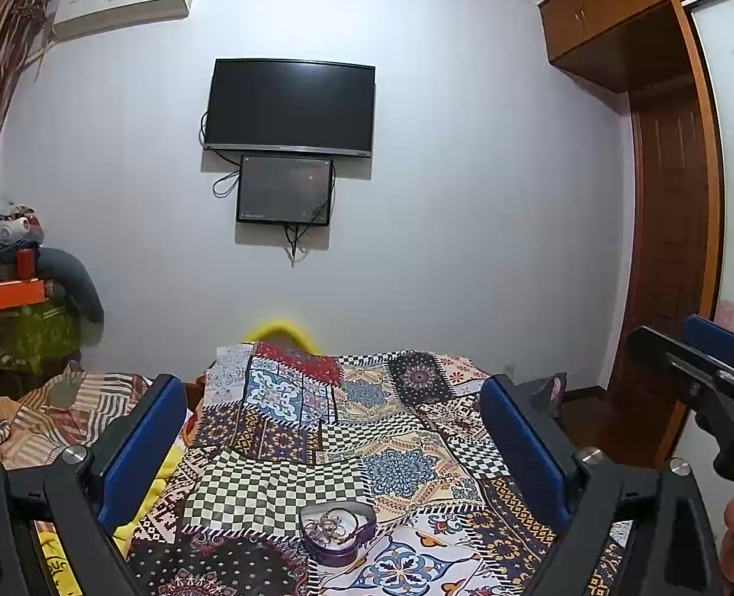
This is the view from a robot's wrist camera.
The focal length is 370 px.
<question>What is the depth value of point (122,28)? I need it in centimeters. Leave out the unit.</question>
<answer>116</answer>
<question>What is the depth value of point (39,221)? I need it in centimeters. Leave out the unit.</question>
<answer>127</answer>
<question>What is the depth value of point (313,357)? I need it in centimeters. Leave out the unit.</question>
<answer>104</answer>
